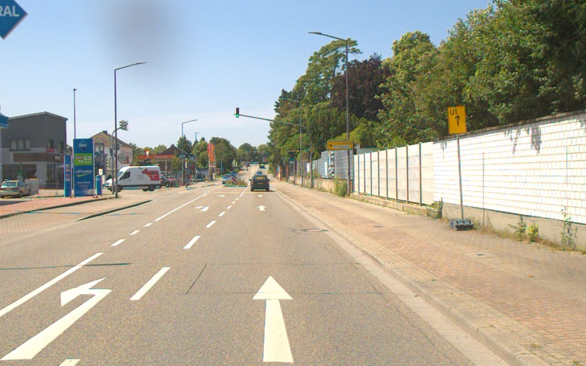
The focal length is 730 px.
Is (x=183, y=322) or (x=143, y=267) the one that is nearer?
(x=183, y=322)

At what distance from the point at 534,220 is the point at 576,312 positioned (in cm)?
739

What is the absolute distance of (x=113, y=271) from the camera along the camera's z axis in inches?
449

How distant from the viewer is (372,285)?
992cm

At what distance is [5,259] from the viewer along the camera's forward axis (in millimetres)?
14159

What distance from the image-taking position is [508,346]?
6311 mm

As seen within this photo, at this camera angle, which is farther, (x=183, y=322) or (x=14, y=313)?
(x=14, y=313)

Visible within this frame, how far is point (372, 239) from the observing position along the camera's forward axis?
626 inches

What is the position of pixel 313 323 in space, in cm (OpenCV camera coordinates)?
(22, 138, 750)

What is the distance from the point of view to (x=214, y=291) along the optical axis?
9.43 m

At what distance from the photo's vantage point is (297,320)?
7.56 m

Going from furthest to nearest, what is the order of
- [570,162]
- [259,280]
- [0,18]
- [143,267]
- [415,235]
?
1. [0,18]
2. [415,235]
3. [570,162]
4. [143,267]
5. [259,280]

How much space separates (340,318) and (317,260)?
4980mm

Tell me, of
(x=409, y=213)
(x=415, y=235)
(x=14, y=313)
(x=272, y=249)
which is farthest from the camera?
(x=409, y=213)

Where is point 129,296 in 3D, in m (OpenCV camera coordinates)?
(-2.05, 1.35, 9.05)

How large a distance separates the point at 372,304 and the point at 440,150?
13.8 m

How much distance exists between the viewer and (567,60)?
12196 mm

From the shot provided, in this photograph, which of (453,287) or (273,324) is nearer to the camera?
(273,324)

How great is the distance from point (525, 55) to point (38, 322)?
10.8m

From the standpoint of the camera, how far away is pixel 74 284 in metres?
10.3

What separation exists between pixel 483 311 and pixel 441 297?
96cm

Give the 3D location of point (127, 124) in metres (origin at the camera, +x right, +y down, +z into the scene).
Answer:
(-16.36, -5.49, 71.18)

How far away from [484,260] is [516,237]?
3.67 m
